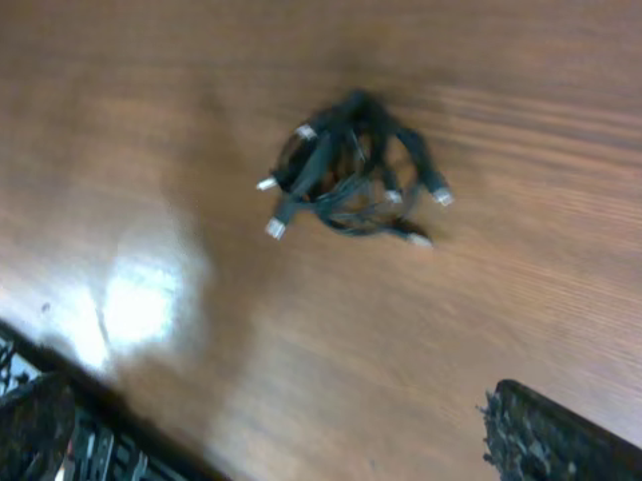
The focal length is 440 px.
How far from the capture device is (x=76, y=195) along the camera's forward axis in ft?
1.572

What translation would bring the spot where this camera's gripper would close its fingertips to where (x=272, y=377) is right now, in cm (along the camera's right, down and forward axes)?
(-3.3, 7.9, 26.3)

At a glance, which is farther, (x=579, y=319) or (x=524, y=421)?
(x=579, y=319)

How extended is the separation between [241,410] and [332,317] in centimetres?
12.3

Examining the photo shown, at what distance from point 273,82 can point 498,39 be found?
0.172 meters

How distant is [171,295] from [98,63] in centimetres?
28.2

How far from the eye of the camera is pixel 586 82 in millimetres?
268

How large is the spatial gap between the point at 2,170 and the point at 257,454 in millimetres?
508

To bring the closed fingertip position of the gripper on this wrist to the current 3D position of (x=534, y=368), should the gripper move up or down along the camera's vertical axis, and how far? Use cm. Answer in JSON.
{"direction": "down", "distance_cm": 4.4}

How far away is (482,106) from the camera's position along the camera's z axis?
0.293m

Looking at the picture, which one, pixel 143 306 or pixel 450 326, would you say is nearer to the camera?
pixel 450 326

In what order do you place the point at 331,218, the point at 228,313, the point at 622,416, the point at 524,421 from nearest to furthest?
the point at 524,421
the point at 622,416
the point at 331,218
the point at 228,313

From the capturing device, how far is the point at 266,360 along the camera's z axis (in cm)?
36.0

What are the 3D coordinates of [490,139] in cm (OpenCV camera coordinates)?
(10.9, -6.5, 29.1)

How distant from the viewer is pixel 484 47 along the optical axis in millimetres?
293

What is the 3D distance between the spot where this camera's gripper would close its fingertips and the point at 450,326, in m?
0.226

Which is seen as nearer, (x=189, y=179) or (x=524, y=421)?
(x=524, y=421)

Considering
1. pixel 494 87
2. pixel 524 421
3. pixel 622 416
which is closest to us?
pixel 524 421

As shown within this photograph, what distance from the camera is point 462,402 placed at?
11.56 inches

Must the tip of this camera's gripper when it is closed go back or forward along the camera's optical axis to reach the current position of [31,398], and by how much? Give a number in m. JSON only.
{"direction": "back", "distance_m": 0.019}

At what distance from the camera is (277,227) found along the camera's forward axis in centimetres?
35.6

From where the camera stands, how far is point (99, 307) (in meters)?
0.456

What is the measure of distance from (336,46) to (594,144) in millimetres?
191

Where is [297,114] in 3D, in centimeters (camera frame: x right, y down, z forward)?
(-2.0, -10.3, 35.4)

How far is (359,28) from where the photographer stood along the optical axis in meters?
0.333

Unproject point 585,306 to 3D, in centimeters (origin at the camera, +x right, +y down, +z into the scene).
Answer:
(15.4, 3.9, 26.6)

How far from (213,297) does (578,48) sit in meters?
0.323
